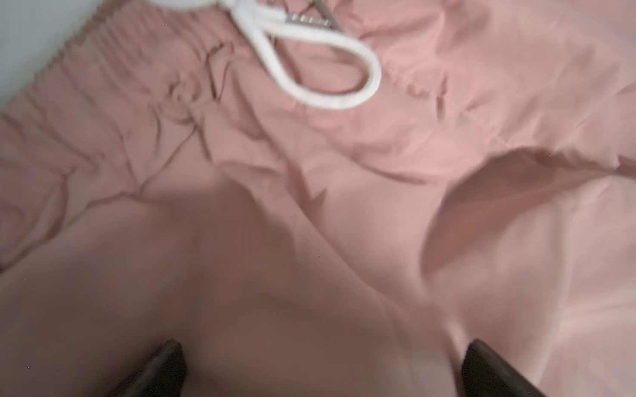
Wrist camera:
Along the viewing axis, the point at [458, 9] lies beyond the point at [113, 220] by 37 mm.
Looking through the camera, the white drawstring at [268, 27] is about 121 mm away.
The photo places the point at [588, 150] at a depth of 159 mm.
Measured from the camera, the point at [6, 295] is 92 mm away.
